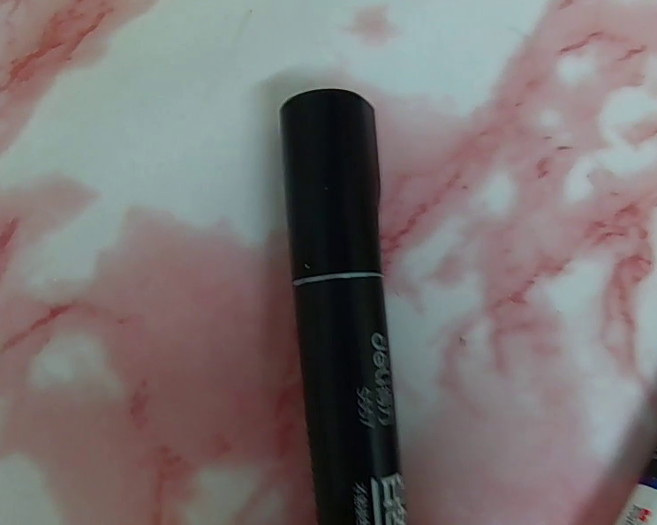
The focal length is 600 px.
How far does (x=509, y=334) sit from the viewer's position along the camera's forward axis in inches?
4.26

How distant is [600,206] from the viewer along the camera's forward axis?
0.115 metres

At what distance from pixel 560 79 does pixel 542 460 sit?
0.080m

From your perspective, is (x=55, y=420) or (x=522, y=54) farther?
(x=522, y=54)

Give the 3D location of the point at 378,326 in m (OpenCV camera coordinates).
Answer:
(0.008, 0.010, 0.092)

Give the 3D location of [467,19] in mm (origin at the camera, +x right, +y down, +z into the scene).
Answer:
(29, -52, 117)

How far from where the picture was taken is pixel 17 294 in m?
0.097

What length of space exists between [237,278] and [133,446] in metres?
0.035

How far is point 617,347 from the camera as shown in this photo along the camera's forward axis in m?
0.111

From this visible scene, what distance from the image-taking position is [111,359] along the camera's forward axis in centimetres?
9.8

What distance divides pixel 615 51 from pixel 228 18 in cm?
8.7

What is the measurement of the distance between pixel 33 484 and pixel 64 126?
0.217 ft

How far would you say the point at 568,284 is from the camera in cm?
11.1

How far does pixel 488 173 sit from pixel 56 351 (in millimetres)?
87

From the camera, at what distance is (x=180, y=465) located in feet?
0.319

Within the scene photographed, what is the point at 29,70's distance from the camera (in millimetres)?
103

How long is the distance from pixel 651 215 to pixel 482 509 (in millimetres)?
72

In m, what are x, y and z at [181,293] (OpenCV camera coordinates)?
(-0.025, 0.005, 0.101)

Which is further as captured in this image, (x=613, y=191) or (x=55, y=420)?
(x=613, y=191)

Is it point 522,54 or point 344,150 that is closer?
point 344,150

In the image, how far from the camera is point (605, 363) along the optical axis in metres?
0.110
